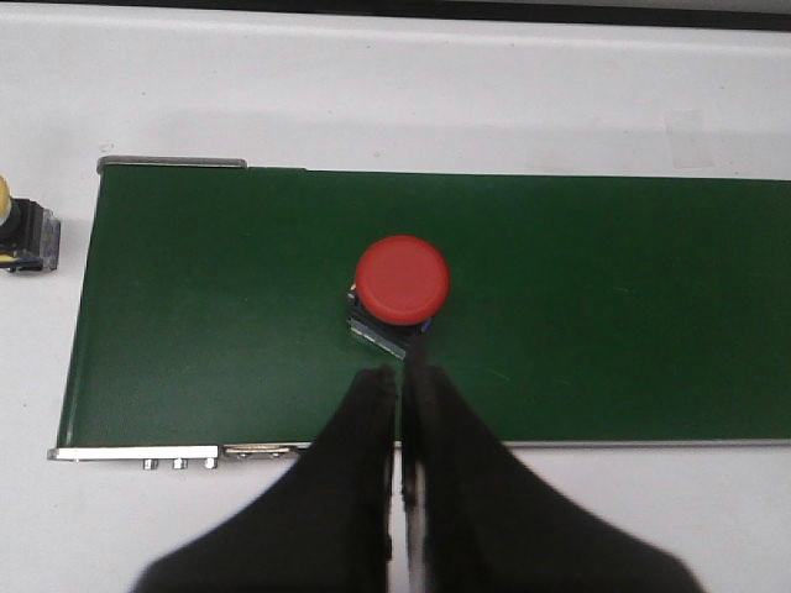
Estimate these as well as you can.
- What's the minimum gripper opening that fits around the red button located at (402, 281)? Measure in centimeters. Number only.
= 4.1
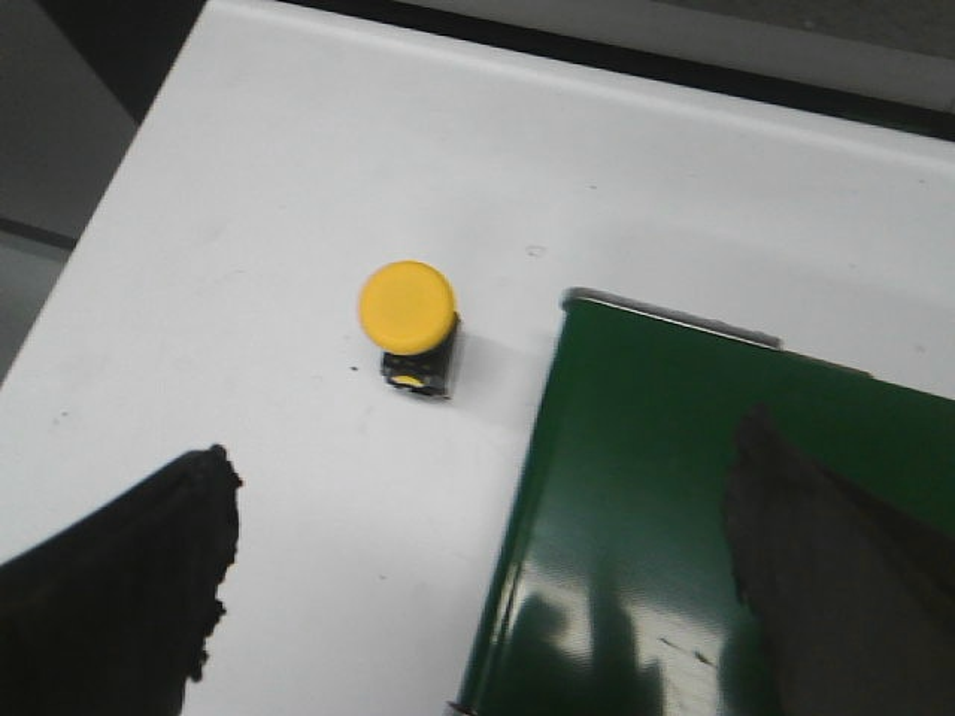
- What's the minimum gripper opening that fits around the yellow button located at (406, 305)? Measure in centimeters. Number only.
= 3.6
